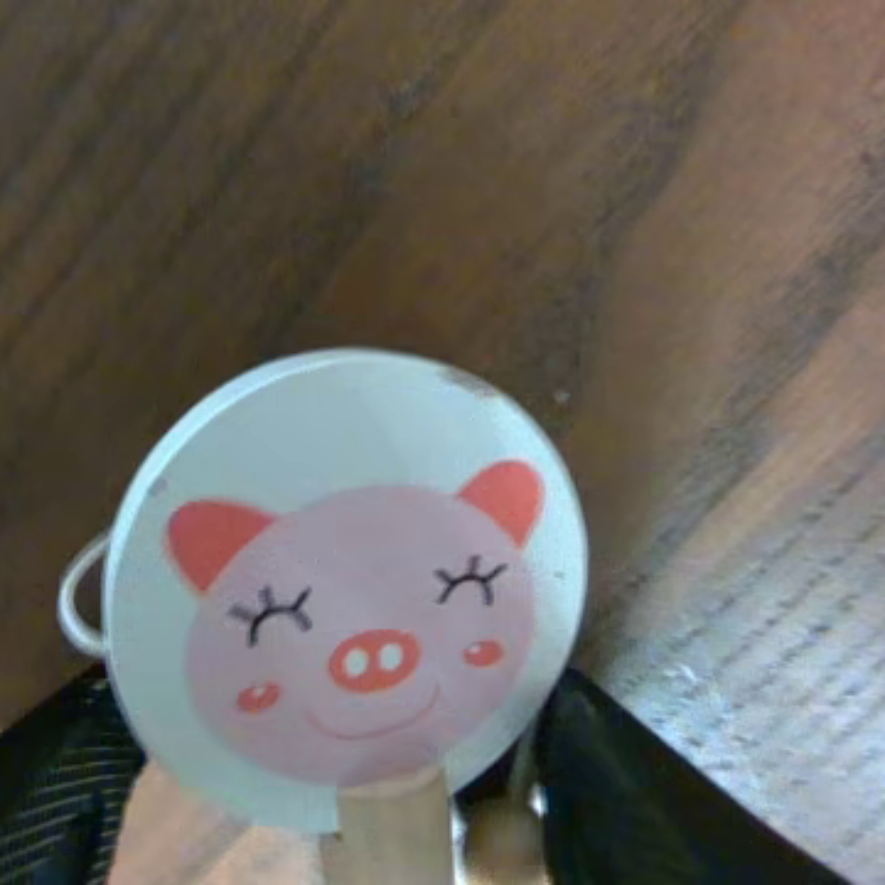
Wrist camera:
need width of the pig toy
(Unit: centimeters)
3.6cm
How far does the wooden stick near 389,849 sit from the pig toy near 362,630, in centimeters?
2.6cm
